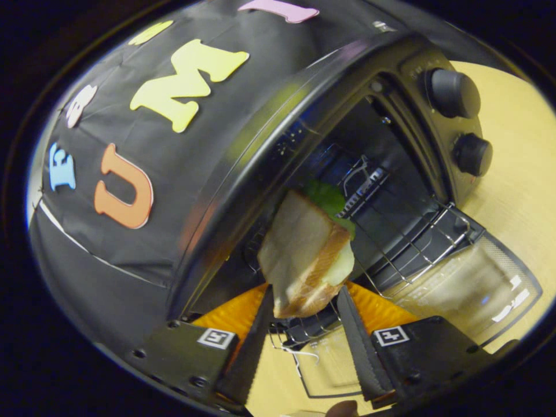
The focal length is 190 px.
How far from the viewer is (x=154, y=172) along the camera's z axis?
508 millimetres

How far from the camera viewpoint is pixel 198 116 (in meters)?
0.45

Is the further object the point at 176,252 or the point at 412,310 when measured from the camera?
the point at 176,252

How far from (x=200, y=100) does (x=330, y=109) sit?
54.5 cm

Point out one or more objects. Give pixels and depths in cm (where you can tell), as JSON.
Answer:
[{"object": "sandwich", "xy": [306, 255]}, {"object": "open toaster oven", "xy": [335, 116], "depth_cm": 6.4}]

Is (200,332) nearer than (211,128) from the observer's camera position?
Yes

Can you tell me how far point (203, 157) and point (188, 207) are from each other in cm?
18.8

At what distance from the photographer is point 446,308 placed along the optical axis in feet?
0.33

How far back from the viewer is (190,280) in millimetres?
106

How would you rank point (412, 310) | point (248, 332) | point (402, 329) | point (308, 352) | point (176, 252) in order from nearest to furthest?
point (402, 329) < point (248, 332) < point (412, 310) < point (308, 352) < point (176, 252)

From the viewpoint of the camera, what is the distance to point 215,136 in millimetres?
483

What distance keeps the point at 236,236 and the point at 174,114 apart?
56.9 centimetres

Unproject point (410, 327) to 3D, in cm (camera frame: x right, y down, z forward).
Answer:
(5.7, 6.1, 5.2)

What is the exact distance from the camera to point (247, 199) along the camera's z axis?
81 mm

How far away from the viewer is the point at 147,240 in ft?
1.96

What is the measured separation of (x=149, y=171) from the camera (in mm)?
503

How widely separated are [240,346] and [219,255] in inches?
2.18

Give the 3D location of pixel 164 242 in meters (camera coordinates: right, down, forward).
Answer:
(-0.430, 0.139, 0.612)
